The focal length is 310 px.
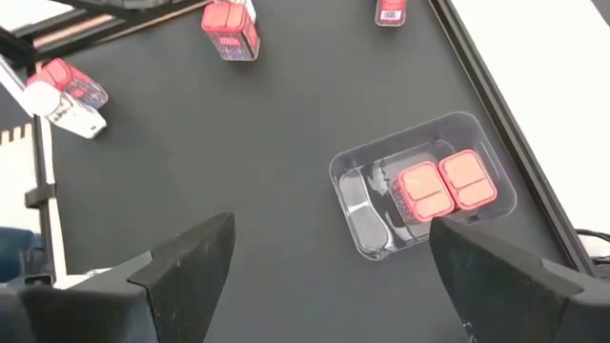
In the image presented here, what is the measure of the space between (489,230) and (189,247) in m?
0.45

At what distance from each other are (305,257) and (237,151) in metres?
0.20

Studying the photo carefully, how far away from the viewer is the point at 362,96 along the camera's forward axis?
493 mm

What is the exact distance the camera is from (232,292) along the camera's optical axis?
447 millimetres

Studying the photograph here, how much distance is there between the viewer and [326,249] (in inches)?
17.54

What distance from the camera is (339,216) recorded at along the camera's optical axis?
1.491 feet

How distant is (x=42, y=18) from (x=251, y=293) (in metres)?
0.65

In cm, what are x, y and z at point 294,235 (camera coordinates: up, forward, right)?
(-9.3, 45.5, -1.9)

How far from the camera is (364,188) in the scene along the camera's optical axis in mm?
459

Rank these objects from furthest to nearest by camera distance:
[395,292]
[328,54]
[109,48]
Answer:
1. [109,48]
2. [328,54]
3. [395,292]

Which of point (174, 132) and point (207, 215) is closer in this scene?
point (207, 215)

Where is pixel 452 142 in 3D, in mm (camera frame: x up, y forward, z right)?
(44, 452, 212)

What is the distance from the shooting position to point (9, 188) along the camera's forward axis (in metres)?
0.54

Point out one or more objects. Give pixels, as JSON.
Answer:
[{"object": "clear tray", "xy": [357, 233]}]

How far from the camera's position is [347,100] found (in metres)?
0.49

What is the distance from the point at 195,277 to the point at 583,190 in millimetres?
596

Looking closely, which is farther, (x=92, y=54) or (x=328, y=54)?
(x=92, y=54)

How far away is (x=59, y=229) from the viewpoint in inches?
19.79
